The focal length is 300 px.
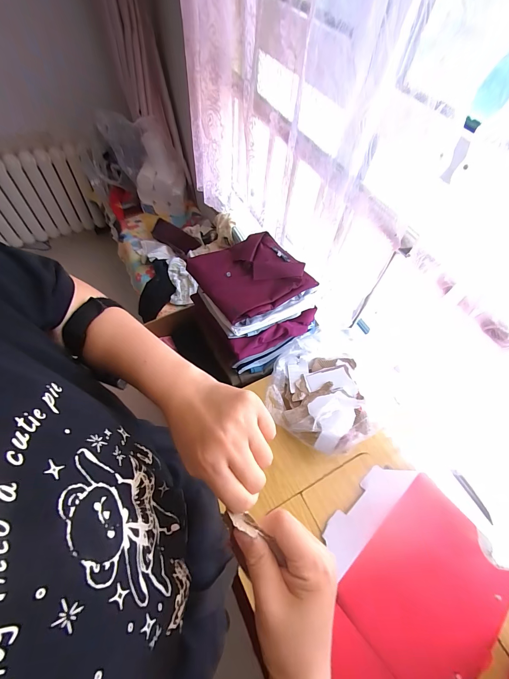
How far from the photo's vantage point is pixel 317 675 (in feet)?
0.657

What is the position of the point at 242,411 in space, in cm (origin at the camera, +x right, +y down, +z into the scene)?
(-1.0, 5.8, 24.0)

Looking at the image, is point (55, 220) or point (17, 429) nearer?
point (17, 429)

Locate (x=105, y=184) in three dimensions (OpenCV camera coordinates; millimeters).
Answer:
(-763, -797, 1516)

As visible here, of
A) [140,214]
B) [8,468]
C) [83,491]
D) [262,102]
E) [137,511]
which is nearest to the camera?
[8,468]

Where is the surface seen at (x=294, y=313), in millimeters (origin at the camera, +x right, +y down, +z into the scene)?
(102, -66, 750)

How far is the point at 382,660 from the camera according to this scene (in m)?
0.504

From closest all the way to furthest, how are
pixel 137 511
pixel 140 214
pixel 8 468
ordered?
pixel 8 468, pixel 137 511, pixel 140 214

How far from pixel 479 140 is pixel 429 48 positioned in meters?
0.124

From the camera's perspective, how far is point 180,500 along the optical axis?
0.325m

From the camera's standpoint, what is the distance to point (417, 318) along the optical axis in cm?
69.6

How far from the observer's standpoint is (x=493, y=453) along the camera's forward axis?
596mm

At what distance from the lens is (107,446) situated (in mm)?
232

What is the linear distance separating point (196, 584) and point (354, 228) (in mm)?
845

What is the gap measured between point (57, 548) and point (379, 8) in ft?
2.171

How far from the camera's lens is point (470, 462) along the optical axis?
63.2 cm

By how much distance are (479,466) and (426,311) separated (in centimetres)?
34.3

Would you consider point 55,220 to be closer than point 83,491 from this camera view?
No

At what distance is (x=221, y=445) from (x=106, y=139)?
159.4cm

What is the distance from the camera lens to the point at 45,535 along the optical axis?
16.9cm

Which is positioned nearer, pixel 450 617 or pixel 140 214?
pixel 450 617

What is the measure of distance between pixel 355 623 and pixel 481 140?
771 mm

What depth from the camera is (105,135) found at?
1.299 meters
